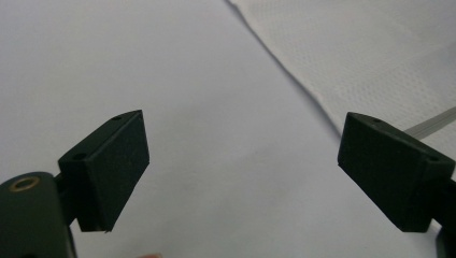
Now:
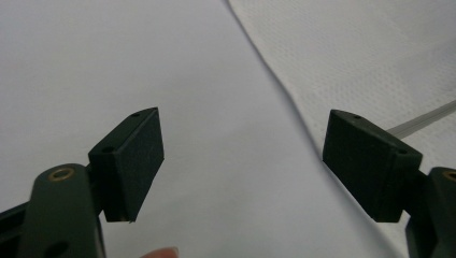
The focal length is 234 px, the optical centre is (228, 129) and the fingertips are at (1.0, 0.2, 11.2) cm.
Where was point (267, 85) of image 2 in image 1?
[290, 90]
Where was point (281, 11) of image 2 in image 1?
[294, 23]
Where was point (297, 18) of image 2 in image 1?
[311, 29]
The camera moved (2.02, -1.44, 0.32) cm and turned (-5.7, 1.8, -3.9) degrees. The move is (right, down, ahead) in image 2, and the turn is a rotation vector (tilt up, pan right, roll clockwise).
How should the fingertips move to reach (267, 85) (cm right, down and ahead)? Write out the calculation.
Same point in image 1: (290, 90)
Lens distortion: small
With the camera's turn undone = (290, 90) rotated by (5.7, -1.8, 3.9) degrees = (287, 70)
Parallax in x = 287 - 267 = 20 px
Pixels from centre = 287 - 228 = 59 px
Depth = (focal length * move right - pixels from centre * move ahead) / parallax = (234 * 2.02 - 59 * 0.32) / 20 = (472.68 - 18.88) / 20 = 453.8 / 20 = 22.7 cm
Right of the camera = (x - centre x) * depth / focal length = (267 - 228) * 22.7 / 234 = 3.8 cm
Down from the camera = (y - centre y) * depth / focal length = (85 - 129) * 22.7 / 234 = -4.3 cm
Offset = (right, down, depth) - fingertips = (3.8, -4.3, 22.7) - (1.0, 0.2, 11.2) = (2.8, -4.5, 11.5) cm
Between the fingers? no
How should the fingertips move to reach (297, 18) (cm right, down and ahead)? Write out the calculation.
Same point in image 1: (311, 29)
Lens distortion: small
With the camera's turn undone = (311, 29) rotated by (5.7, -1.8, 3.9) degrees = (314, 8)
Parallax in x = 314 - 297 = 17 px
Pixels from centre = 314 - 228 = 86 px
Depth = (focal length * move right - pixels from centre * move ahead) / parallax = (234 * 2.02 - 86 * 0.32) / 17 = (472.68 - 27.52) / 17 = 445.16 / 17 = 26.2 cm
Right of the camera = (x - centre x) * depth / focal length = (297 - 228) * 26.2 / 234 = 7.7 cm
Down from the camera = (y - centre y) * depth / focal length = (18 - 129) * 26.2 / 234 = -12.4 cm
Offset = (right, down, depth) - fingertips = (7.7, -12.4, 26.2) - (1.0, 0.2, 11.2) = (6.7, -12.6, 15.0) cm
Between the fingers? no
